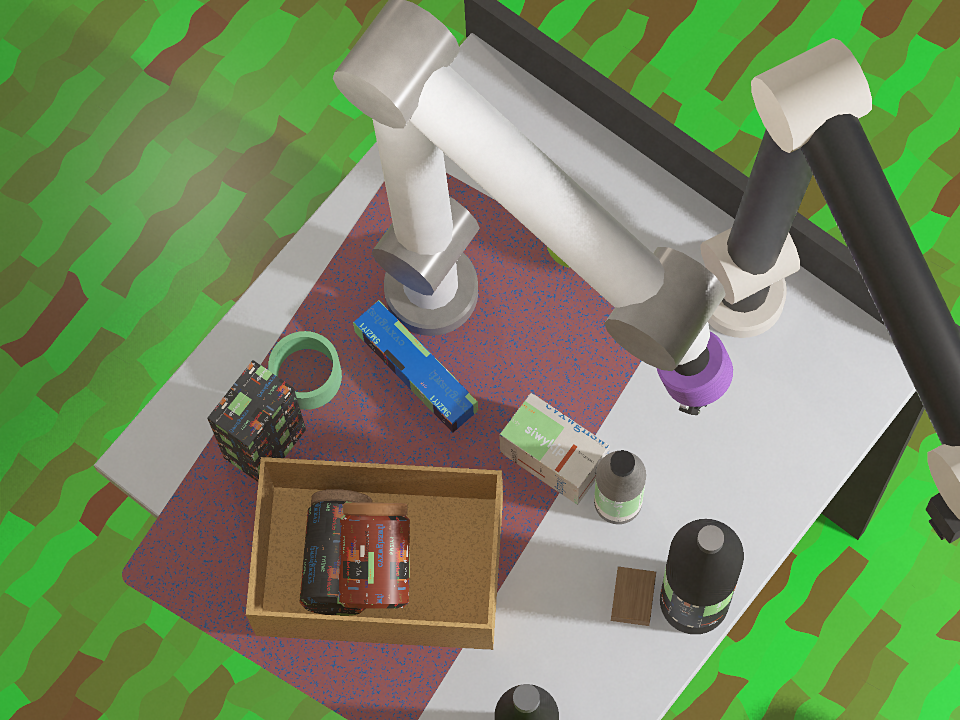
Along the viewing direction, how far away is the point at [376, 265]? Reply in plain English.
The point at [376, 265] sits about 3.28 meters away.

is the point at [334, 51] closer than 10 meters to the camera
Yes.

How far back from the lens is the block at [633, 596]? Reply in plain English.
Maybe 3.10 meters.

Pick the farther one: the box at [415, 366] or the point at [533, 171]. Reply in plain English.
The box at [415, 366] is further away.

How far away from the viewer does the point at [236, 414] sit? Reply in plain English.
Roughly 3.03 meters.

